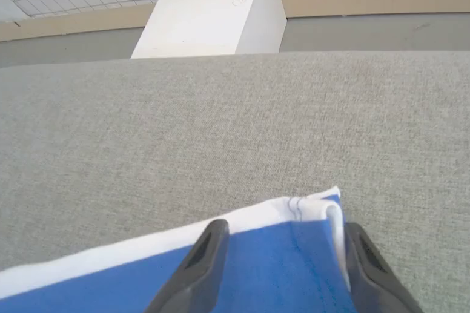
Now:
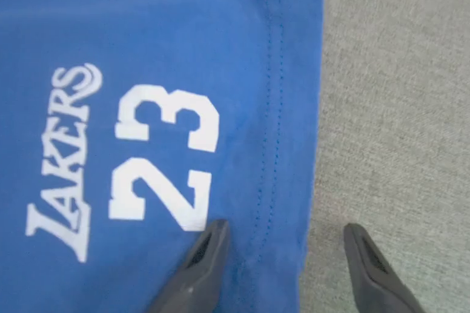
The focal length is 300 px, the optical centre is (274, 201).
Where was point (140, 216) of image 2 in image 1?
out of view
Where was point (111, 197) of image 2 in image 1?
out of view
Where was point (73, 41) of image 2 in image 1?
hidden
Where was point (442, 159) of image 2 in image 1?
out of view
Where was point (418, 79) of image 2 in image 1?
out of view
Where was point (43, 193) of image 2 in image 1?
out of view
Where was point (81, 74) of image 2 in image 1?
out of view
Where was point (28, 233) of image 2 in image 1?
out of view
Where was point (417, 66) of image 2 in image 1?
out of view
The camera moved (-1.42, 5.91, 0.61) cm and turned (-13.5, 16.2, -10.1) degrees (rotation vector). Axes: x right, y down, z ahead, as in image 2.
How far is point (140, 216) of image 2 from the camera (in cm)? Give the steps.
Match in image 1: out of view, so can't triangulate
Estimated depth ≈ 9.5 cm
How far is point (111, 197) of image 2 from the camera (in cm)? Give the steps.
Match in image 1: out of view, so can't triangulate
Estimated depth ≈ 9.5 cm
